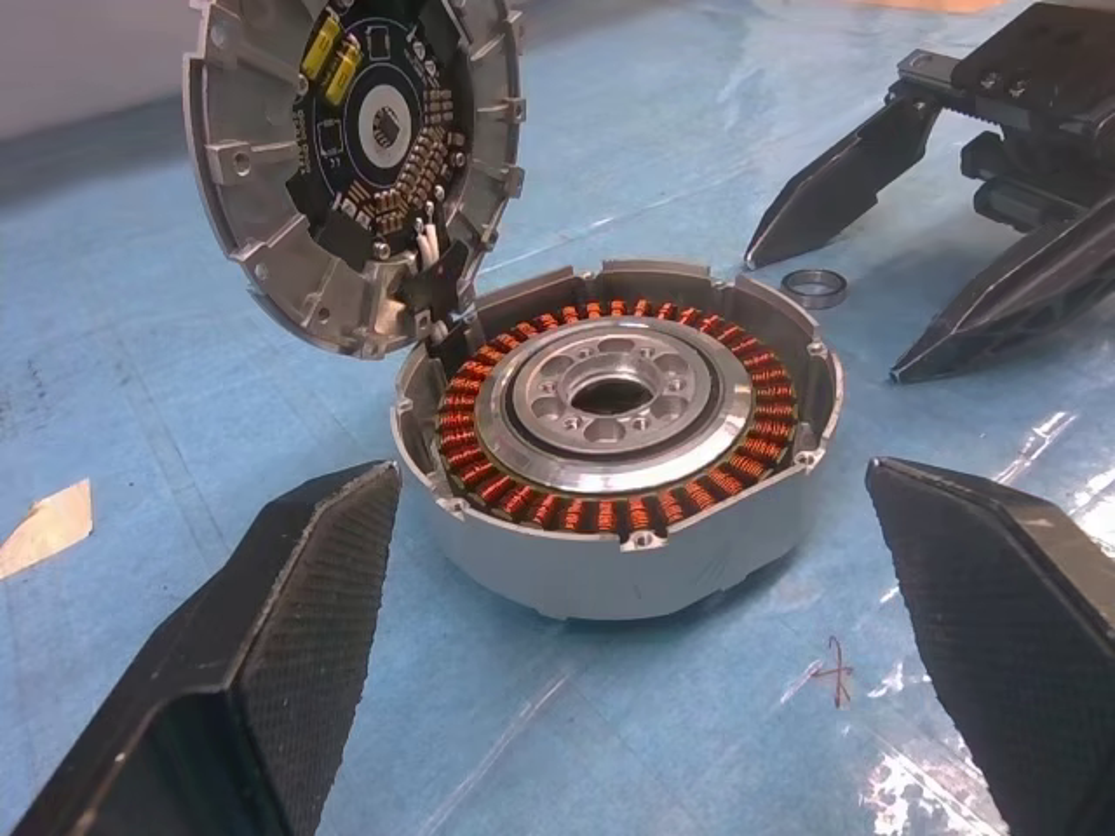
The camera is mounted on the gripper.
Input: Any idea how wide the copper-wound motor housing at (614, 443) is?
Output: 9.3 cm
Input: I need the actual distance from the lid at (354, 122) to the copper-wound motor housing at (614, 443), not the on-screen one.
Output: 8.1 cm
